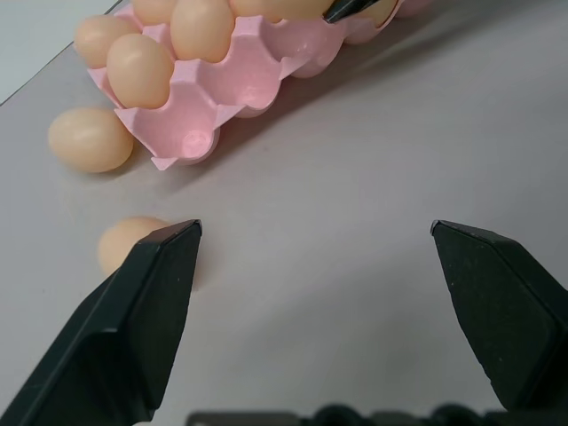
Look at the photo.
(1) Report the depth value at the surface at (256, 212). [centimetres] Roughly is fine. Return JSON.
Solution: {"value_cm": 19}
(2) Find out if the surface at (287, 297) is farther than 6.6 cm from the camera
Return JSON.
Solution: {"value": true}
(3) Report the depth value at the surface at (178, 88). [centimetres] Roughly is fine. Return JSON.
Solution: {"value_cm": 20}
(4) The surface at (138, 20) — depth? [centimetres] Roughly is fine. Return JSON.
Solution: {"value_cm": 23}
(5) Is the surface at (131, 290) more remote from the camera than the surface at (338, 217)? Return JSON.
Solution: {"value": false}
